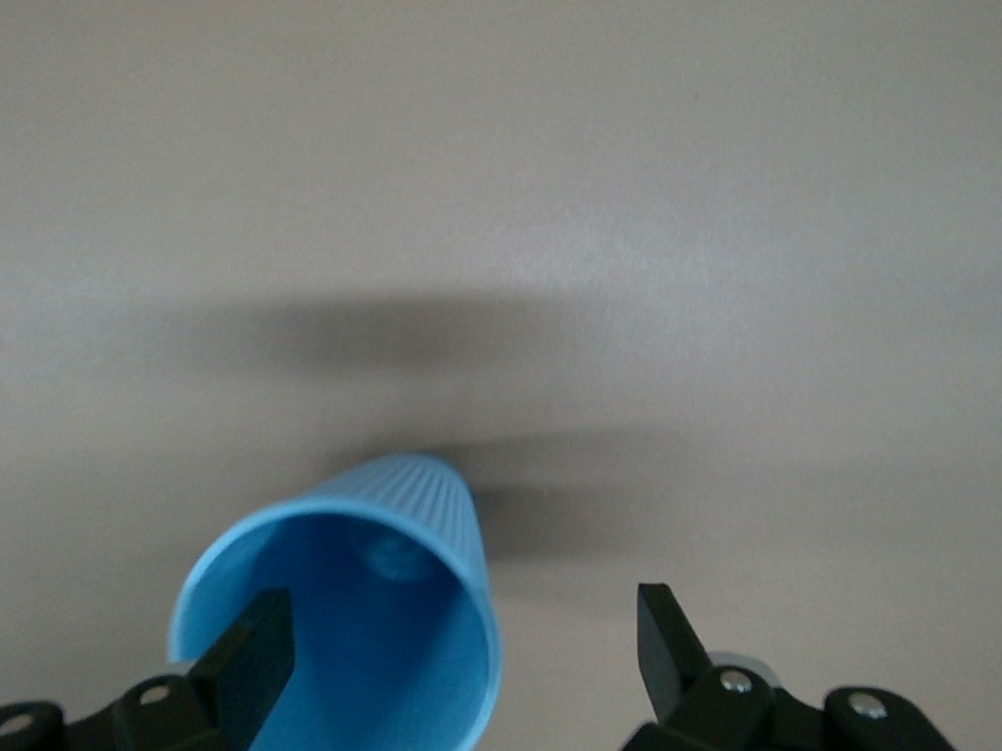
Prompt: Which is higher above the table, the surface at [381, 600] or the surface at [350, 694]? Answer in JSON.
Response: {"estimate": "surface at [350, 694]"}

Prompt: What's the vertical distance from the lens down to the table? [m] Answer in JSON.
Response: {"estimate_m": 0.241}

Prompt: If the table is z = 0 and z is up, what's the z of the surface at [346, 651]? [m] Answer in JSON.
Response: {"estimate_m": 0.054}

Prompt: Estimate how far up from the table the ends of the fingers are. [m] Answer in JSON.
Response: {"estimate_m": 0.086}

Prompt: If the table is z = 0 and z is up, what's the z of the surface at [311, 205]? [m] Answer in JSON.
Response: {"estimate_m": 0.000}

